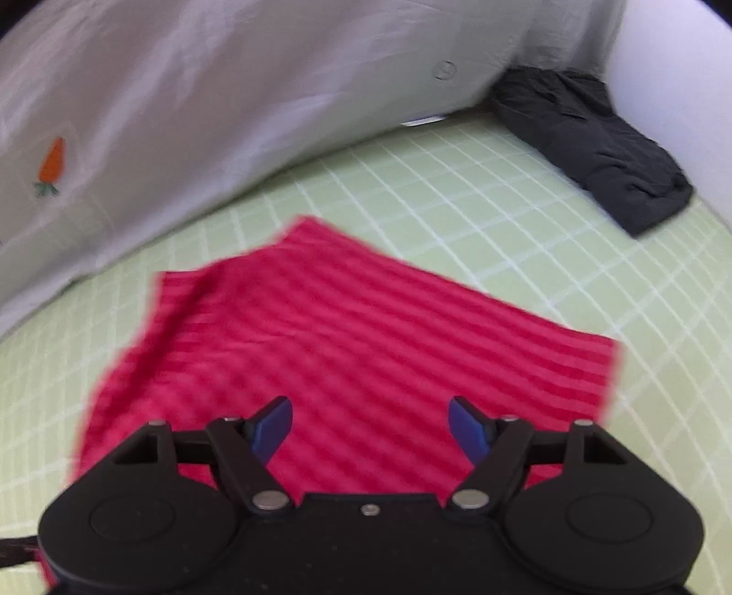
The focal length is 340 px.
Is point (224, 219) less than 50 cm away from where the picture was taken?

Yes

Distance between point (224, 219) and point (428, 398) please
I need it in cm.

About 27.1 cm

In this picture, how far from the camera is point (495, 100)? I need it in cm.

About 34.1 cm

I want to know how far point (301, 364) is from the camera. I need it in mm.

About 207 mm

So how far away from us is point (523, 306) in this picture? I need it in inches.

About 8.9 in

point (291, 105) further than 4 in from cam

Yes

